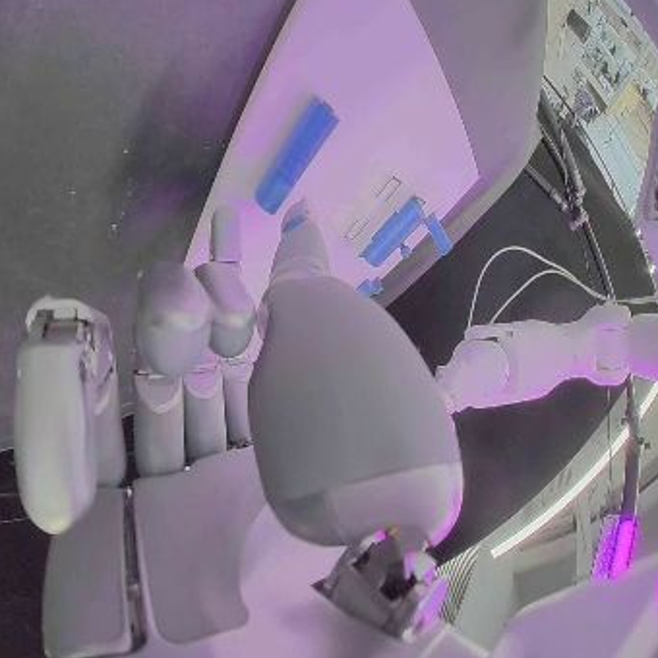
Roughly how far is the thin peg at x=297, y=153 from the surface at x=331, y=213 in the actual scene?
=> 7.6 centimetres
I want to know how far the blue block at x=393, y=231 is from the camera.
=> 21.4 centimetres
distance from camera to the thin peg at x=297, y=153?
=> 10.7 centimetres
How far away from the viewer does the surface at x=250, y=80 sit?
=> 7.9 centimetres
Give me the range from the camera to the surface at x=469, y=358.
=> 39.5 centimetres
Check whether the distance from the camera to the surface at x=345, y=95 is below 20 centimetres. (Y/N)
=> Y
